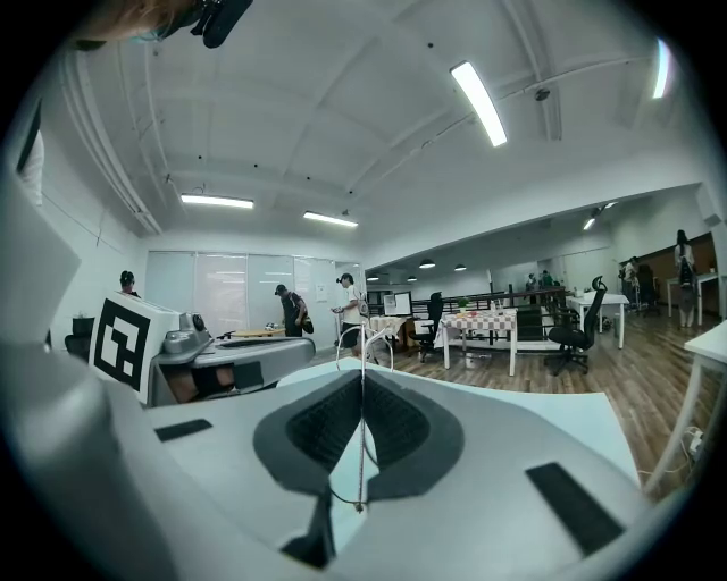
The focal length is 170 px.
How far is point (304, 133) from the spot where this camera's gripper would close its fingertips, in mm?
3183

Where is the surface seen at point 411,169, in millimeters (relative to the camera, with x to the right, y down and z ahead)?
(981, -2379, 2991)

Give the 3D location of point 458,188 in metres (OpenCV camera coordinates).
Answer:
(1.876, -1.944, 2.851)

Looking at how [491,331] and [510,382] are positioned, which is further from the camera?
[491,331]

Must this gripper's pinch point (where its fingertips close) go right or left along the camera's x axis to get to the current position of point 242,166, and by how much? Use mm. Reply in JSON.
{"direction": "left", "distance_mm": 2154}

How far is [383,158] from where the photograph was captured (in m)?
2.71

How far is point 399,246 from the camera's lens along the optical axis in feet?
13.55

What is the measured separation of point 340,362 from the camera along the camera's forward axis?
93.8 centimetres

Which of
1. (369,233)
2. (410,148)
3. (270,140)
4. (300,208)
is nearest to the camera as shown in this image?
(270,140)

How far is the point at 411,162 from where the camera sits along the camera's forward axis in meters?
2.80

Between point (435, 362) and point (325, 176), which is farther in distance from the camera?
point (325, 176)

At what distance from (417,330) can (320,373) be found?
233.8 cm

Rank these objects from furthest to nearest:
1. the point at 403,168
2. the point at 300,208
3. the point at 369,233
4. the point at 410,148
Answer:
the point at 369,233 > the point at 300,208 > the point at 403,168 > the point at 410,148

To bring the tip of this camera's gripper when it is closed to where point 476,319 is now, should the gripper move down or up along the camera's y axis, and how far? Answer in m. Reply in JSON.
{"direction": "down", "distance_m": 0.347}

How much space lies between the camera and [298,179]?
9.861ft

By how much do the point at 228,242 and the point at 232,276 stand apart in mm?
761

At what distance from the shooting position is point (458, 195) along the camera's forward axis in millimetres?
2875

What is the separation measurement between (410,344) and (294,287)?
2874 mm

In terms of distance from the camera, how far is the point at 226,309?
9.681 feet

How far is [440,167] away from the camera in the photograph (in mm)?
2858

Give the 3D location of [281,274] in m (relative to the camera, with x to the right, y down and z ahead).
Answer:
(-1.864, -0.303, 3.674)

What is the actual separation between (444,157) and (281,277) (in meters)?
4.18

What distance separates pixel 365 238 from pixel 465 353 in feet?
13.10

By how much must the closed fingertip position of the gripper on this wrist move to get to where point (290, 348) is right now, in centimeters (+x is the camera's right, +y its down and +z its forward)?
(-5.7, 0.2, 3.3)

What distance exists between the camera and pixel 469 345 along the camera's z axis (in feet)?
9.16

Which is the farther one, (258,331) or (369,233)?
(369,233)

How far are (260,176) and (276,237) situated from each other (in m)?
1.44
